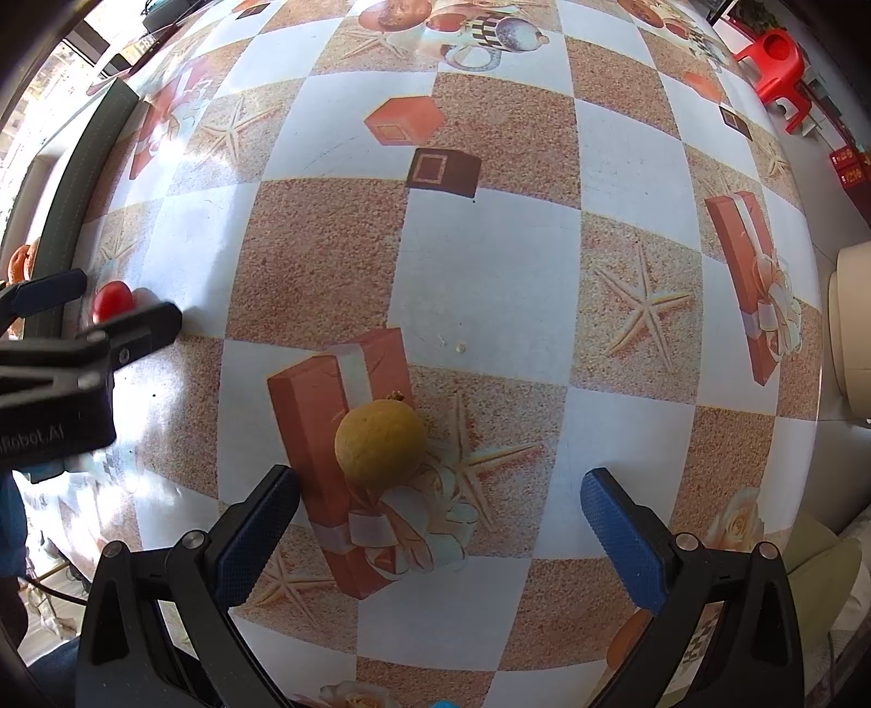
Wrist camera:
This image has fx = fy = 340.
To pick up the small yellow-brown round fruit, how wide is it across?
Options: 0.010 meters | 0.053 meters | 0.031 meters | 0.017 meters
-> 0.031 meters
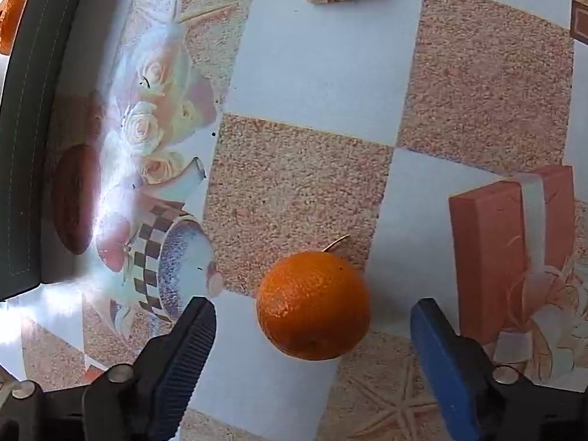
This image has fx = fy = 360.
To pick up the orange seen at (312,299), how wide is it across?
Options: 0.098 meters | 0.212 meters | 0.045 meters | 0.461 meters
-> 0.045 meters
